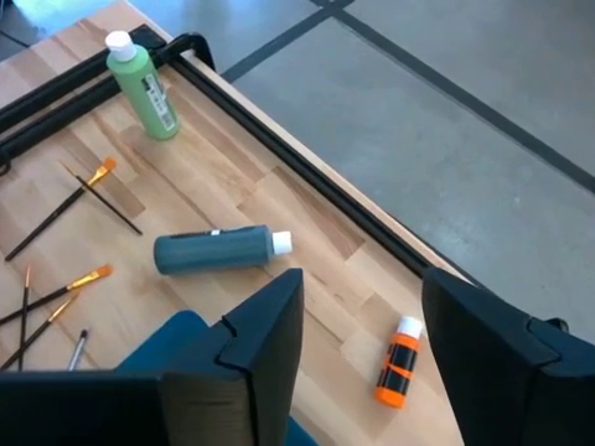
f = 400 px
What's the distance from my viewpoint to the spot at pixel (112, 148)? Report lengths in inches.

24.6 in

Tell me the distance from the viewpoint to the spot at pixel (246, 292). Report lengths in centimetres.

52.0 cm

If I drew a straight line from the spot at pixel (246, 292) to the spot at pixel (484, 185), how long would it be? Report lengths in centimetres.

134.2 cm

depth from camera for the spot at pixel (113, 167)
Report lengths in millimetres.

610 mm

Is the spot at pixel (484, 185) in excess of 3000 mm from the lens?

nope

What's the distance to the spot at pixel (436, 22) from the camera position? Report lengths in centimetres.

198.2 cm

